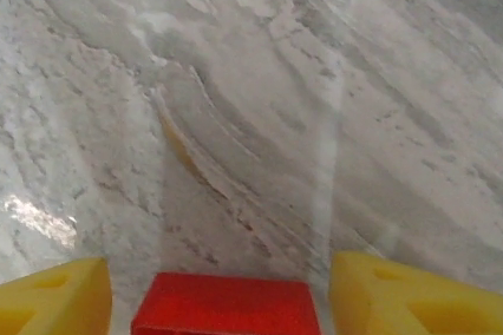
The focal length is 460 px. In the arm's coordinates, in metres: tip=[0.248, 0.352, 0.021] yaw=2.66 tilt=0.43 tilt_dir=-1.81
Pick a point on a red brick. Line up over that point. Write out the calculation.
Red brick: pixel (226, 329)
Spot straight below the gripper: (220, 277)
Offset right in the image ≈ 0.003 m
Offset up in the image ≈ -0.003 m
Image right, in the arm's axes = (cos(yaw), sin(yaw)) = (cos(2.66), sin(2.66)) = (-0.886, 0.463)
Image up, in the arm's axes = (-sin(yaw), cos(yaw)) = (-0.463, -0.886)
Move = offset right × image right + offset up × image up = 0.003 × (-0.886, 0.463) + (-0.003) × (-0.463, -0.886) = (-0.001, 0.004) m
New position = tip + move = (0.248, 0.352) + (-0.001, 0.004) = (0.247, 0.356) m
Distance to move = √((-0.001)² + 0.004²) = 0.004 m
Already lined up (within 0.02 m)? 0.004 < 0.02, so yes
